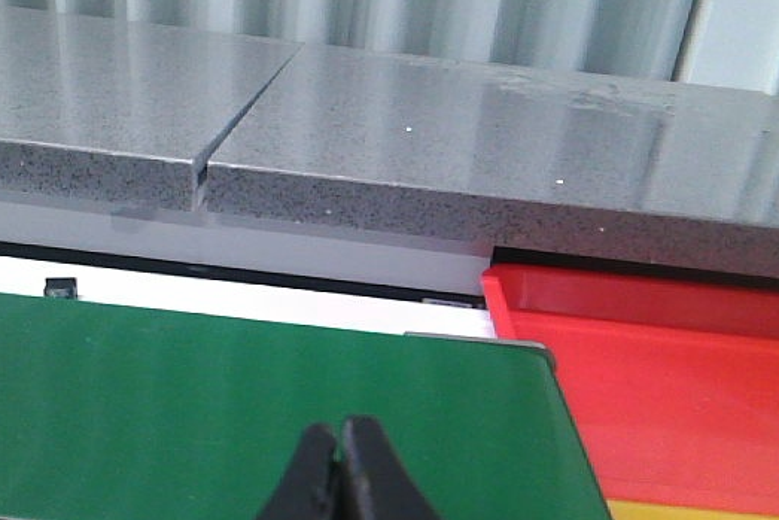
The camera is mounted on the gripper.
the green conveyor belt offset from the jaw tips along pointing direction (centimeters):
16.3
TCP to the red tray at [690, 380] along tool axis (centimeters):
34.2
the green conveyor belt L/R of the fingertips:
left
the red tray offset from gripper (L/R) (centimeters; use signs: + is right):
23.1
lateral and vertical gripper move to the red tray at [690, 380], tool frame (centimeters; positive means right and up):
23.1, -16.7
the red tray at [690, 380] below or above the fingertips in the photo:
above
